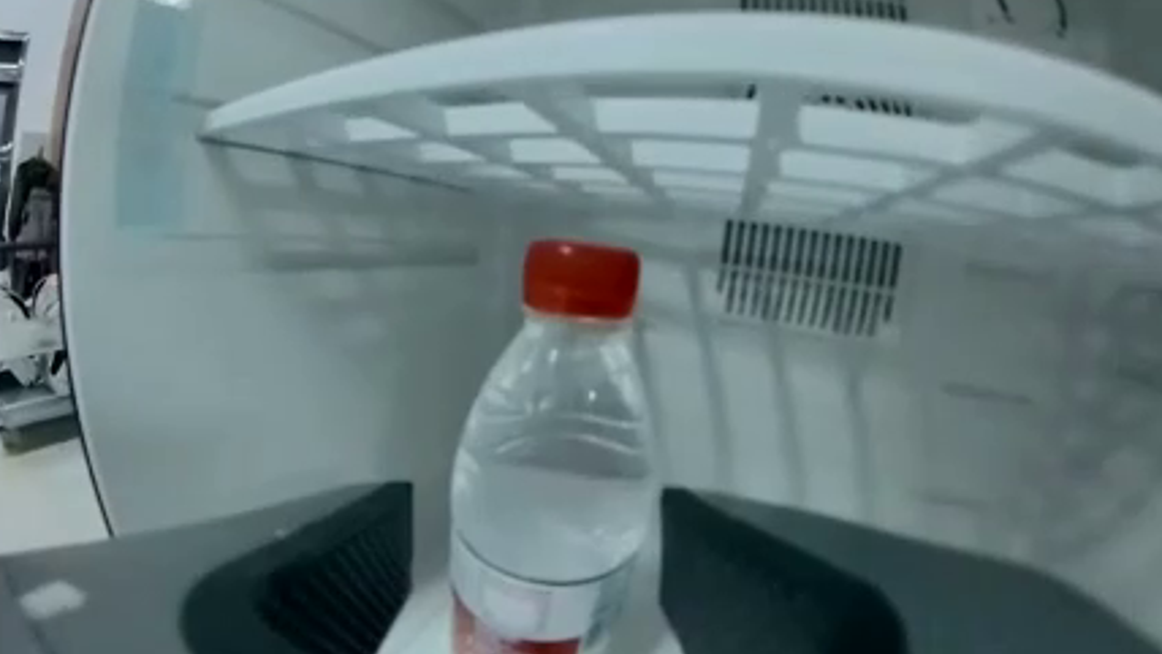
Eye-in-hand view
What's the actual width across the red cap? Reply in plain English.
About 1.8 centimeters, judging by the image.
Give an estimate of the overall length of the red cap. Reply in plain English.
2.9 centimeters end to end.
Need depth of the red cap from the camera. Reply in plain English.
Roughly 10.2 centimeters from the viewpoint.
